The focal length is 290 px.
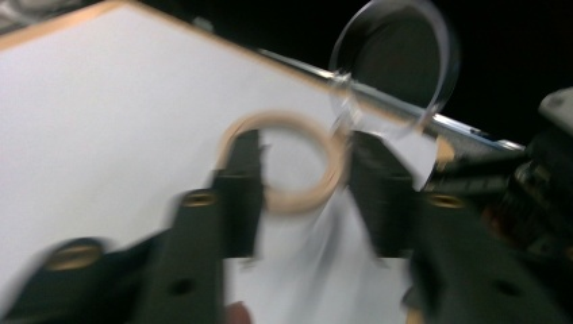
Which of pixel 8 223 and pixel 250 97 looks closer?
pixel 8 223

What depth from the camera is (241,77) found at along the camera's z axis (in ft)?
1.27

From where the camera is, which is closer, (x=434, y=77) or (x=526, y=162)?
(x=434, y=77)

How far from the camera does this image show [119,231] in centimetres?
23.1

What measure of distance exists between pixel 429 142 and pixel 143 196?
33.0 cm

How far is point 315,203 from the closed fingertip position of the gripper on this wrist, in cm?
6.7

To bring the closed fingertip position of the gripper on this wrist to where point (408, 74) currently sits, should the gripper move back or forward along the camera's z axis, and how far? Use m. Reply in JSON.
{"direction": "forward", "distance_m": 0.049}

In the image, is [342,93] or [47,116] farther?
[47,116]

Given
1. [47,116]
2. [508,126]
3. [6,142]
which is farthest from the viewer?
[508,126]

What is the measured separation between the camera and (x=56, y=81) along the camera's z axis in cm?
32.5

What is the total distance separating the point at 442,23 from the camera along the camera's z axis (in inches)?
5.33

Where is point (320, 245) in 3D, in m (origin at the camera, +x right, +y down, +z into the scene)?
(0.030, 0.071, 0.253)

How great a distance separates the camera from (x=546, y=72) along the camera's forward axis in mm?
923

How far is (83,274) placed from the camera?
0.05 metres

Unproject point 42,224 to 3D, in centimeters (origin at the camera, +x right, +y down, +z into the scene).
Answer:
(-18.8, 4.8, 22.4)

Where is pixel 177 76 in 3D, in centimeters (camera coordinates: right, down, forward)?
(-13.7, -10.8, 36.7)

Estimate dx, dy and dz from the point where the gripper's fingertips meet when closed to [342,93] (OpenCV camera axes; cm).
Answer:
(2.7, -4.7, 8.2)

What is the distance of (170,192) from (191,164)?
1.43 inches

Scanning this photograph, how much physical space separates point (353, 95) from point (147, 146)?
0.21m

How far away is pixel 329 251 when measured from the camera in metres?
0.25

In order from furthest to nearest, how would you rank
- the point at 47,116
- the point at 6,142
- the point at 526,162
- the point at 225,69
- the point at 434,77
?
the point at 225,69, the point at 47,116, the point at 6,142, the point at 526,162, the point at 434,77

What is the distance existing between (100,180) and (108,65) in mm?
178

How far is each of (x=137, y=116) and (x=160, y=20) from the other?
8.53 inches

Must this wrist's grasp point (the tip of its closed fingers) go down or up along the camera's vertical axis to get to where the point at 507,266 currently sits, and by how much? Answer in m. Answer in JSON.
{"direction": "down", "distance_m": 0.018}

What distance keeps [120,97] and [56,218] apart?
0.496 feet

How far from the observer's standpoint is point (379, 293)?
238mm

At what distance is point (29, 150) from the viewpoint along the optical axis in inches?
10.39
